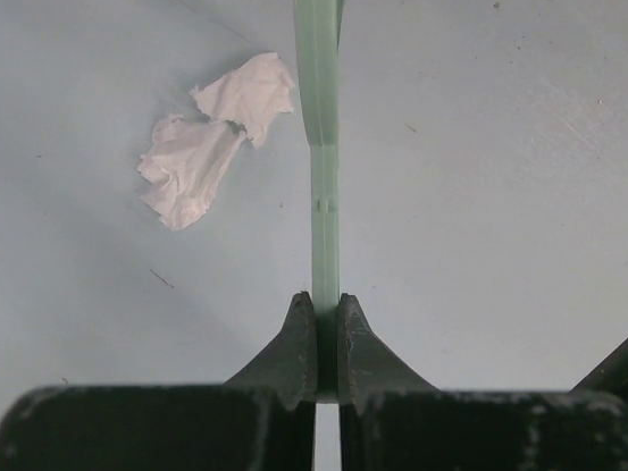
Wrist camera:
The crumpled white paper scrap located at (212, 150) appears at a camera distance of 34.6 cm.
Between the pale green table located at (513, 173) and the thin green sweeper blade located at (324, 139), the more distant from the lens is the pale green table.
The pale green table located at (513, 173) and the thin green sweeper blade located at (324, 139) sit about 25.2 cm from each other.
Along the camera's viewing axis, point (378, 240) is 34.8 cm out.
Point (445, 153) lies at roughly 33.2 cm from the camera.
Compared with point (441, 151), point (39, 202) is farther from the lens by 5.3 cm.
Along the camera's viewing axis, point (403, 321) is 35.4 cm out.
